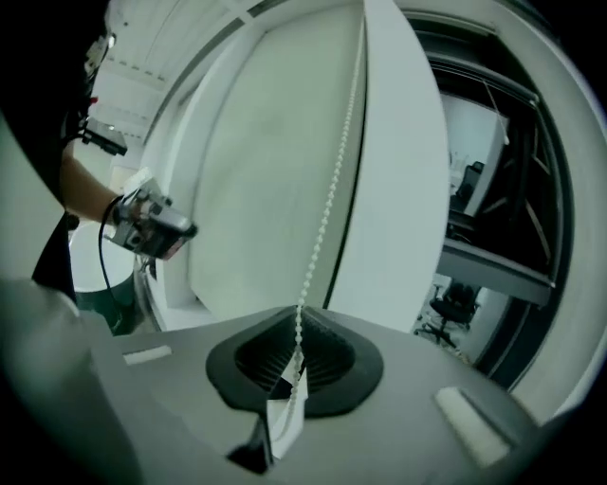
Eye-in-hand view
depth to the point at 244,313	42 cm
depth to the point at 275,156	37 cm
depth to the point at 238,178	43 cm
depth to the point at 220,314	48 cm
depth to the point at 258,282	40 cm
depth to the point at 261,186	39 cm
